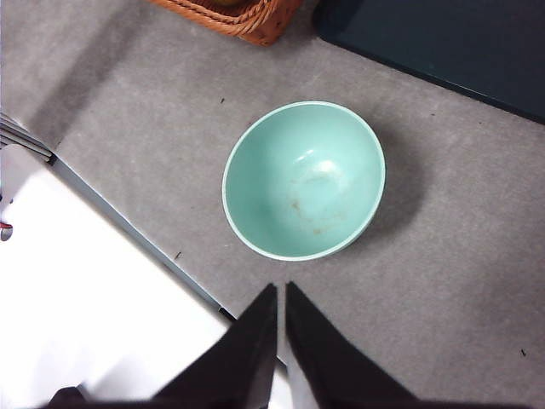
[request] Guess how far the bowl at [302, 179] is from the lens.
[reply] about 0.327 m
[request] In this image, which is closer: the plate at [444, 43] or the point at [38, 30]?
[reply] the plate at [444, 43]
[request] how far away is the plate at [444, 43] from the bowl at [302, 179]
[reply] about 0.161 m
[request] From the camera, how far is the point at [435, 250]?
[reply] about 0.280 m
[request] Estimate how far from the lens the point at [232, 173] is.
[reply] about 0.296 m
